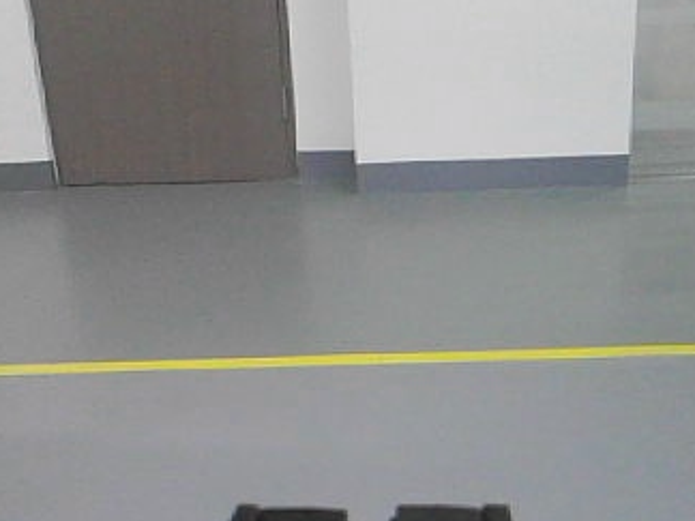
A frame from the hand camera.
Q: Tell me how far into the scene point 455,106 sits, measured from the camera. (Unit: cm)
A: Depth: 362.4 cm.
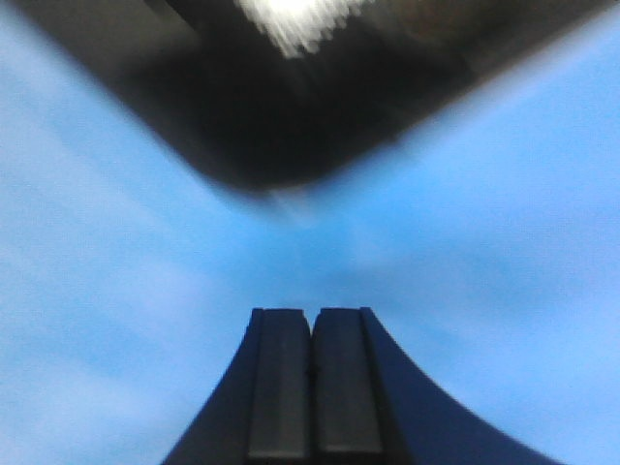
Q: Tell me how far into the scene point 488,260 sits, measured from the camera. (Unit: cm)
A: Depth: 18.5 cm.
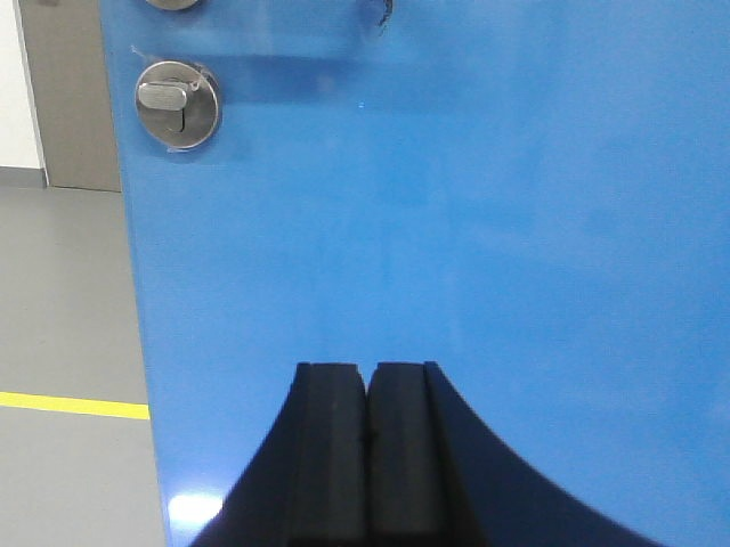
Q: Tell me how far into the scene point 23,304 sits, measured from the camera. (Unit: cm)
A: Depth: 199.1 cm.
